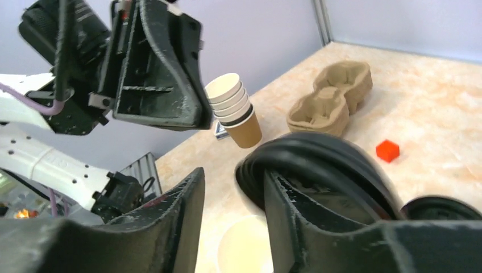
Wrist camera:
Along the tool axis, the round black lid @ [429, 207] sits beyond the tool tip by 6 cm.
Relative to the jaws, the side-to-side position of the round black lid @ [429, 207] is 25 cm to the right.
